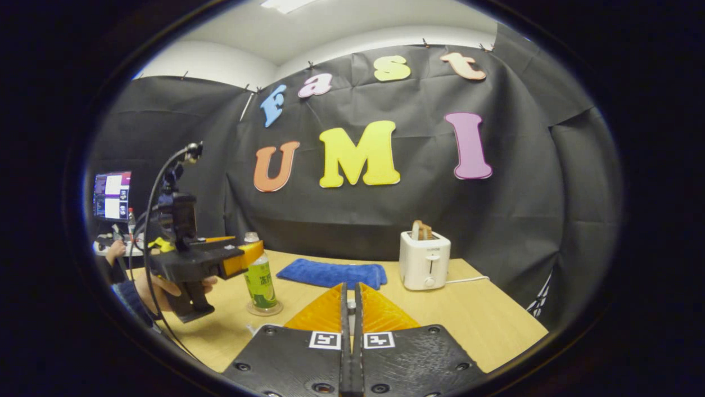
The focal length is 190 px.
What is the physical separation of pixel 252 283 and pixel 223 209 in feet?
3.18

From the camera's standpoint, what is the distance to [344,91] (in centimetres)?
80.4

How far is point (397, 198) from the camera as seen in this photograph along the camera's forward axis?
0.65 meters

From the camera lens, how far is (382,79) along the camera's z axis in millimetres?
729

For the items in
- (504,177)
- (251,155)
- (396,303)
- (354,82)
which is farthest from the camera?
(251,155)

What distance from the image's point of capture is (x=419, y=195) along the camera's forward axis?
61.5 centimetres

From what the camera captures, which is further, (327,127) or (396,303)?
(327,127)

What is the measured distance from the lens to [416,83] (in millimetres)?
653

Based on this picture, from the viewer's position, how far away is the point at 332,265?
25.04 inches

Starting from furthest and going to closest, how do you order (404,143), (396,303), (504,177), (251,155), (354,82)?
1. (251,155)
2. (354,82)
3. (404,143)
4. (504,177)
5. (396,303)

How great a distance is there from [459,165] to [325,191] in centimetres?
53.1

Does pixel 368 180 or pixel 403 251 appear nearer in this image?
pixel 403 251

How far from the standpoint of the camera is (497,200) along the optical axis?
49.3 cm

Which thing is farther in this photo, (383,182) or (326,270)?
(383,182)

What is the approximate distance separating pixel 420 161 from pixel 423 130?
0.14 m

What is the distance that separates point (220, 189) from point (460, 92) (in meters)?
1.44

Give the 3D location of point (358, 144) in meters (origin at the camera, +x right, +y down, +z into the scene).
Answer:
(0.025, -0.250, 0.731)

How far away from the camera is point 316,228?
775 millimetres

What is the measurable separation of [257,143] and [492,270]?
139.7 centimetres

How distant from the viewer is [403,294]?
0.41 metres

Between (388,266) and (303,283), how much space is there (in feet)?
1.05

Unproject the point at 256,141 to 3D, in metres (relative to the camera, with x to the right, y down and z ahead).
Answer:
(-0.596, -0.420, 1.009)

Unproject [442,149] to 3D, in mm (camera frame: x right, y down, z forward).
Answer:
(313, -202, 578)
